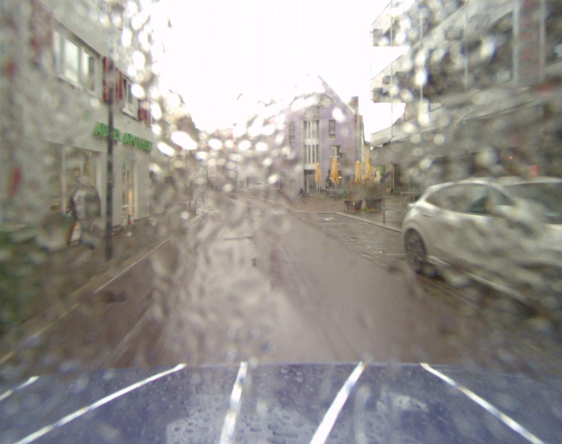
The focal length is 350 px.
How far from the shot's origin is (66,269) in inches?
254

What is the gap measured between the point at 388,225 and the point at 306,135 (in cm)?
2941

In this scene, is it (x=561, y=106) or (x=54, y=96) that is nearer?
(x=54, y=96)

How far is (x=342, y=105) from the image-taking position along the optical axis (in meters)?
38.5

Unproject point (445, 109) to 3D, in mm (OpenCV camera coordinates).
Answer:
(6607, -4633, 14718)

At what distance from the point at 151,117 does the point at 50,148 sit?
7356 millimetres

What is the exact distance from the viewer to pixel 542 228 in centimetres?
381

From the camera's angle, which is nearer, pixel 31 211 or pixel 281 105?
pixel 31 211

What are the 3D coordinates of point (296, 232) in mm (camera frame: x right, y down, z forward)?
(419, 280, 11475)

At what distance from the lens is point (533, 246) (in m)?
3.78

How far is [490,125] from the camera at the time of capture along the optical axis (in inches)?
441

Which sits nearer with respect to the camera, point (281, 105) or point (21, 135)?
point (21, 135)

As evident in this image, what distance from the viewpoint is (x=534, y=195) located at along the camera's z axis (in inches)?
175

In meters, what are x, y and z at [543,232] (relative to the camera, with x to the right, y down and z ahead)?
(2.52, 0.08, 3.74)

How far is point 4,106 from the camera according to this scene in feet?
18.9

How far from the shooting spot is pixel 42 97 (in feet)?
21.4

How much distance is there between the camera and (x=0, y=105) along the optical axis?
18.7ft

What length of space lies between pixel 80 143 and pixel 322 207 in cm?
1551

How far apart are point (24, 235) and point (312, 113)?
36051 mm

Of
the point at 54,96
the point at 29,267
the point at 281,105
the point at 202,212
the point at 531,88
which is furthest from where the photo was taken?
the point at 281,105

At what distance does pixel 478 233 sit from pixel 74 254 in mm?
6858

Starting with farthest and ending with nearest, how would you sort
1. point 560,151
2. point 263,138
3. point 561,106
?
1. point 263,138
2. point 560,151
3. point 561,106

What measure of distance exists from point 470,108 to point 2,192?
14.4 m
